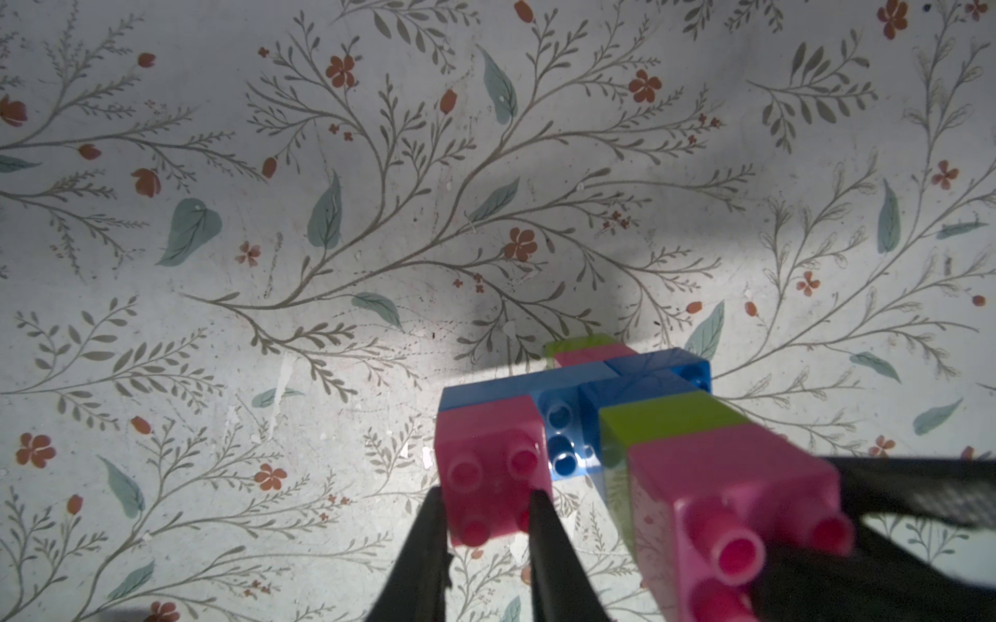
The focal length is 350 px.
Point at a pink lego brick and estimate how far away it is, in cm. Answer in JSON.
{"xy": [489, 437], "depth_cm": 9.6}
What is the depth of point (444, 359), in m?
0.173
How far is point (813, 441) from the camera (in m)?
0.195
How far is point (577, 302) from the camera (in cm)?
17.5
